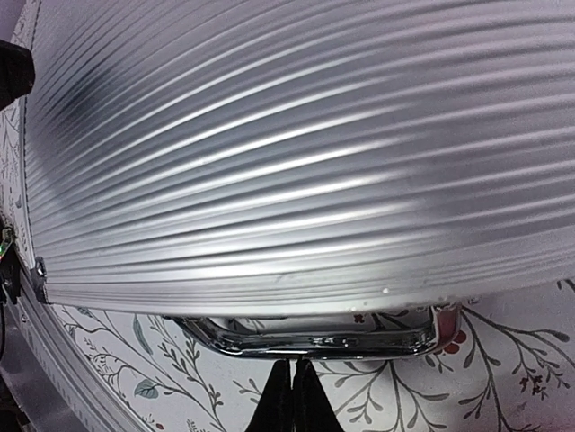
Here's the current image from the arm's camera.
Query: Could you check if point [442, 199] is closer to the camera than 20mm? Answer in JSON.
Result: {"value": false}
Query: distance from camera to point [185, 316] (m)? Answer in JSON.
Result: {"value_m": 0.060}
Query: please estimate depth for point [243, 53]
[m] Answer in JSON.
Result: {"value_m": 0.049}
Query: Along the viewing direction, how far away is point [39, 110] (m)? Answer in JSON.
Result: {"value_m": 0.085}
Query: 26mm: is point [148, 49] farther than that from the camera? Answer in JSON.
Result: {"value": true}
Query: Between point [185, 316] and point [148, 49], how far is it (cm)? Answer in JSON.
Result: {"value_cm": 6.0}
